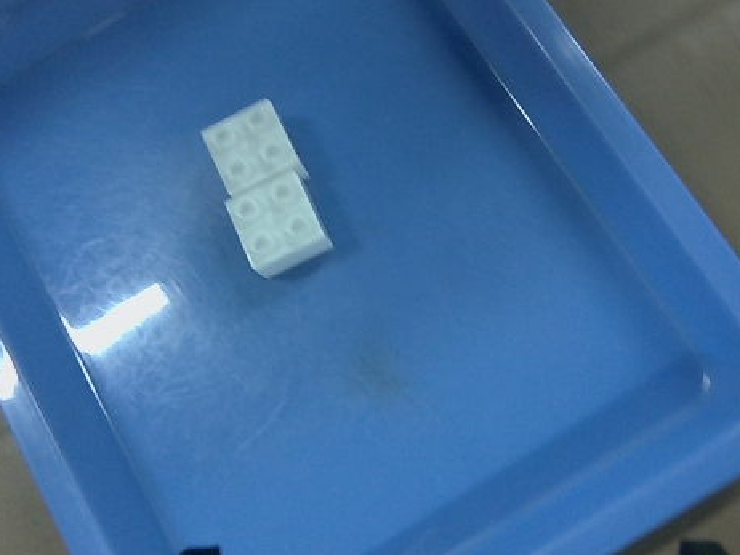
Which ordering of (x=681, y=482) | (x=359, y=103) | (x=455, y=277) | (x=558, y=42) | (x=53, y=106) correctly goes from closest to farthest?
(x=681, y=482) < (x=558, y=42) < (x=455, y=277) < (x=359, y=103) < (x=53, y=106)

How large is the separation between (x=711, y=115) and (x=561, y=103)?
68 mm

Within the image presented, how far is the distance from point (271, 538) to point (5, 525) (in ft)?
0.379

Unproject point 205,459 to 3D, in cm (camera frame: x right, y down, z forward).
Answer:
(-6.7, 7.5, 30.7)

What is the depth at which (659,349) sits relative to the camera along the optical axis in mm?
289

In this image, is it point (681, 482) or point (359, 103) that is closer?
point (681, 482)

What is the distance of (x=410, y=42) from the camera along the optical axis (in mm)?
331

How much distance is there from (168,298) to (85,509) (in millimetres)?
92

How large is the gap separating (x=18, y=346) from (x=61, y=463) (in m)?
0.052

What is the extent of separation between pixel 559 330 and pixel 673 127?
98 millimetres

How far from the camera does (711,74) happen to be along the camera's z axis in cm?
31.0

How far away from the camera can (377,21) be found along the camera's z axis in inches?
13.20

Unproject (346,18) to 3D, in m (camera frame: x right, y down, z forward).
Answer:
(-0.010, -0.117, 0.338)

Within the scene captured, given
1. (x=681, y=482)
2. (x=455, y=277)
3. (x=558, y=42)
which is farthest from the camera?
(x=455, y=277)

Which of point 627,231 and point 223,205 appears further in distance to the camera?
point 223,205

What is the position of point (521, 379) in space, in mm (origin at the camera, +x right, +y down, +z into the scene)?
(60, 41, 295)

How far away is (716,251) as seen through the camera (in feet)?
0.869

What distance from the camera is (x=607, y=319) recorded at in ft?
0.965

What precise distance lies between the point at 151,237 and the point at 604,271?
19.4 cm

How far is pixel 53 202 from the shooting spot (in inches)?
13.43

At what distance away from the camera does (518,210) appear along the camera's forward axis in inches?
12.15

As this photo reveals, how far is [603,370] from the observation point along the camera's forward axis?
29.1 cm

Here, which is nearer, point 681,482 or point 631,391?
point 681,482
